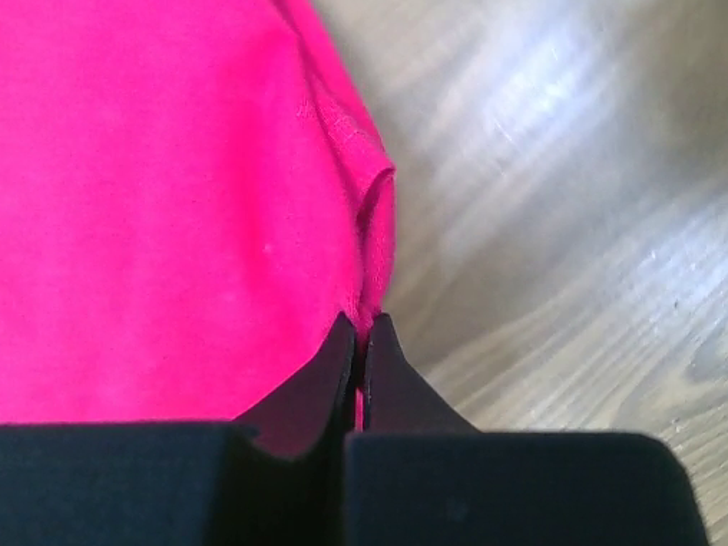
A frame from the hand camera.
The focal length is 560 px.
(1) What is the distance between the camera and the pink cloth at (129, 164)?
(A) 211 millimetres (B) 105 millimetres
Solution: (A)
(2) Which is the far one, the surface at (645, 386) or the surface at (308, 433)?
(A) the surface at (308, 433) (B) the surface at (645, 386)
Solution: (B)
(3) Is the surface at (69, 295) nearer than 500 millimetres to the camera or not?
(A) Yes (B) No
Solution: (A)
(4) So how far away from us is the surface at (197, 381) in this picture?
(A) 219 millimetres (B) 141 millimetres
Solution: (A)
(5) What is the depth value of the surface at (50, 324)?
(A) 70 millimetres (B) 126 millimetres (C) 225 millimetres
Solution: (C)
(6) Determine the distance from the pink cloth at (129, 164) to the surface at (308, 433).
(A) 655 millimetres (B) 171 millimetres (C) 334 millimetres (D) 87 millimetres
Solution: (B)
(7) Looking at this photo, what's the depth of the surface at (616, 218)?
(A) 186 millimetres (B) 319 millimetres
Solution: (A)
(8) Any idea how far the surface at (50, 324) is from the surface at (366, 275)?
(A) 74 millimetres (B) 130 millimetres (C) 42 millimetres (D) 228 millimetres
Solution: (B)
